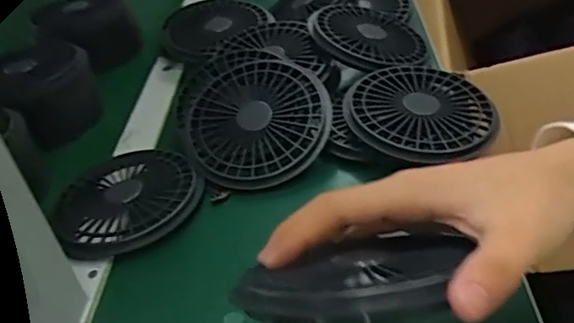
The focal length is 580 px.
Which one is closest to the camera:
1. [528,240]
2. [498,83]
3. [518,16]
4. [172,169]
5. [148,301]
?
[528,240]

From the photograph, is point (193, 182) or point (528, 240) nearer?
point (528, 240)

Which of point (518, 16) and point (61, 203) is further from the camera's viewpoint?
point (518, 16)

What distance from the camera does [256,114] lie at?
52.0cm

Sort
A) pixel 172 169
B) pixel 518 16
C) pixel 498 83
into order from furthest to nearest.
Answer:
pixel 518 16, pixel 498 83, pixel 172 169

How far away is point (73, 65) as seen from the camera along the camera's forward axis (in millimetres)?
625

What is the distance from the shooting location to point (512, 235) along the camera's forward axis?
25.2 cm

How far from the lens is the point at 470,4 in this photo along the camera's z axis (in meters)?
0.966

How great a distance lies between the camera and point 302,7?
2.344ft

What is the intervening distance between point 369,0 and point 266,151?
304mm

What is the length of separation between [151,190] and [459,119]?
0.273 m

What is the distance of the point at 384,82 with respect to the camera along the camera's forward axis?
54.4 centimetres

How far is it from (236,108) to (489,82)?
28.2 centimetres

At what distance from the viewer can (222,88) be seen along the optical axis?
54.4 centimetres

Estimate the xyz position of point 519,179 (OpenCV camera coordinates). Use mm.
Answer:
(119, 9, 297)

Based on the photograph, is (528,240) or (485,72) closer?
(528,240)

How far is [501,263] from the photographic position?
9.33 inches

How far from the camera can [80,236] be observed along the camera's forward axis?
0.463 m

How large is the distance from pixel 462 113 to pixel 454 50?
55.1 centimetres

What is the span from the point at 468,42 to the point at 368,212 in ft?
2.695

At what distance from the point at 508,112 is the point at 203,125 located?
13.15 inches

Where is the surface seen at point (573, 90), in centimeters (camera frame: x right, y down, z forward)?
(30.6, -7.6, 62.1)

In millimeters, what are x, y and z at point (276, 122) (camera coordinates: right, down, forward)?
(-9, -35, 515)
